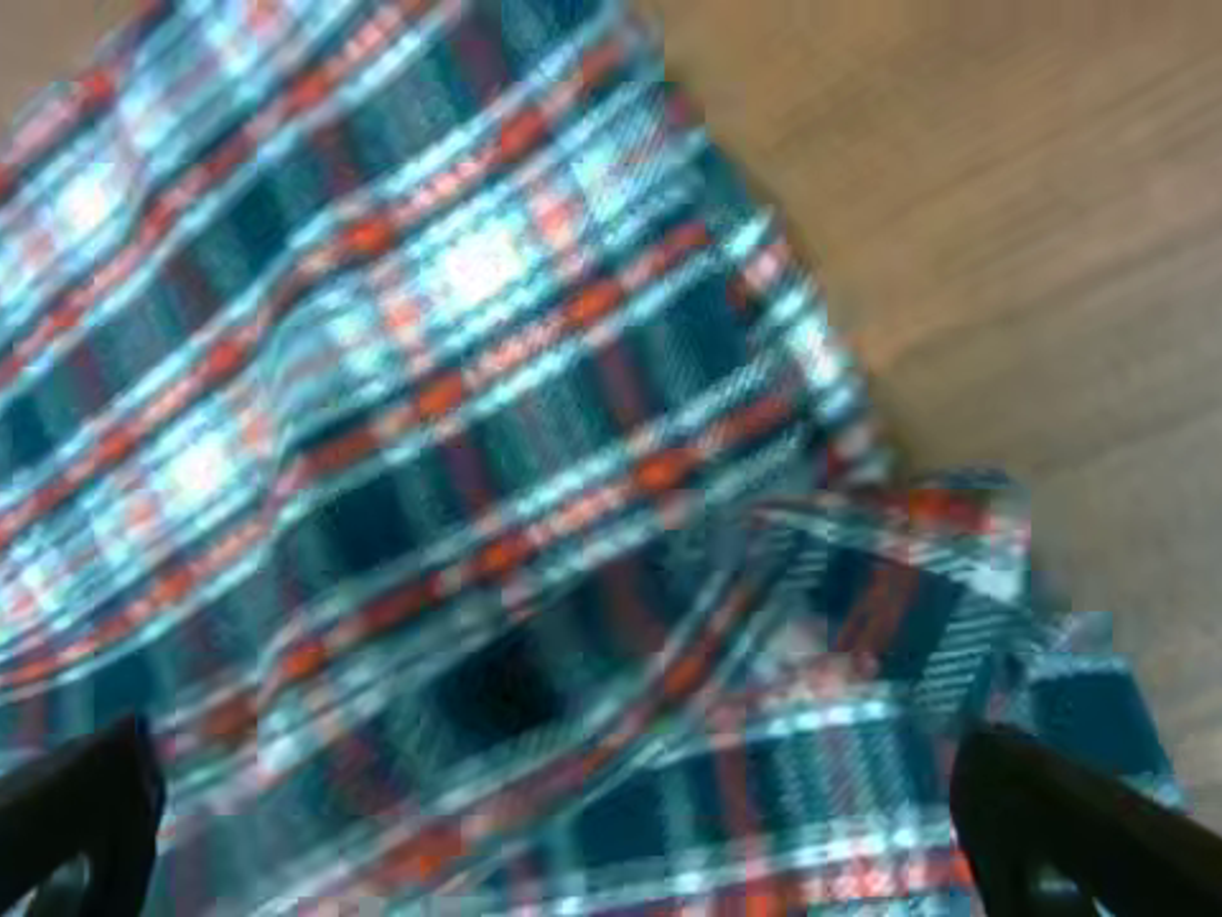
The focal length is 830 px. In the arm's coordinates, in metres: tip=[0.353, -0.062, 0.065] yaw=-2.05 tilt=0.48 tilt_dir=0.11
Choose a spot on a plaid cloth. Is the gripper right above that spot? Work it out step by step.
Plaid cloth: at (324, 424)
Where the gripper would land: (676, 620)
Gap right in the image ≈ -0.078 m
Gap up in the image ≈ 0.039 m
Image right, in the arm's axes = (cos(yaw), sin(yaw)) = (cos(-2.05), sin(-2.05)) = (-0.461, -0.887)
Image up, in the arm's axes = (-sin(yaw), cos(yaw)) = (0.887, -0.461)
Move = gap right × image right + gap up × image up = -0.078 × (-0.461, -0.887) + 0.039 × (0.887, -0.461) = (0.071, 0.051) m
Goal = tip + move = (0.353, -0.062) + (0.071, 0.051) = (0.424, -0.011) m
Length of the move = √(0.071² + 0.051²) = 0.087 m
Lined up (within 0.02 m)? 0.087 ≥ 0.02, so no
